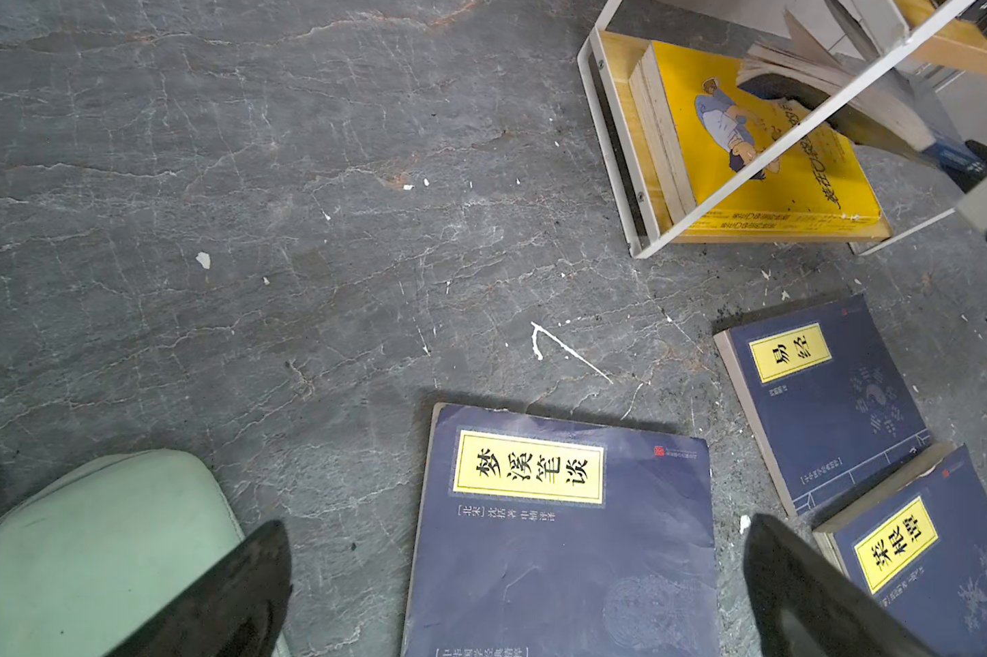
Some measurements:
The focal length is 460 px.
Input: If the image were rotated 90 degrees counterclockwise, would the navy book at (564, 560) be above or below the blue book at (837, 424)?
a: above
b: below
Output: b
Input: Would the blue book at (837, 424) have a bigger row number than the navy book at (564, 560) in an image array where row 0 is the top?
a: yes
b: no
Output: b
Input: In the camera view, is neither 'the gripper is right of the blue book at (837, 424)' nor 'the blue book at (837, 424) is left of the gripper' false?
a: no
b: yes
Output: a
